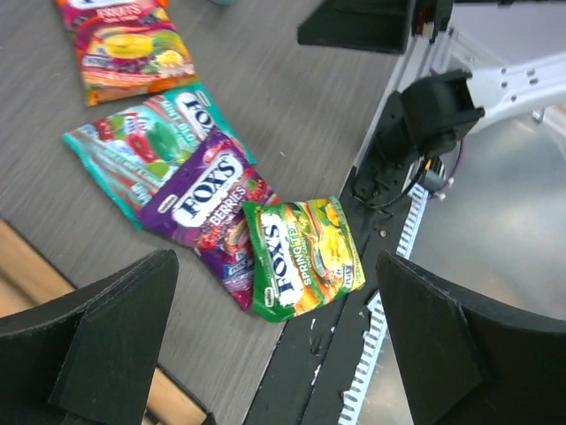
If I'm looking through this camera, how far away is point <40, 53>?
=> I'd estimate 39.3 centimetres.
From this vantage point, how far off is point <126, 83>?
=> Maybe 38.8 centimetres.
Kindly provide the distance between point <538, 103> and point <126, 83>.
=> 46.2 centimetres or so.
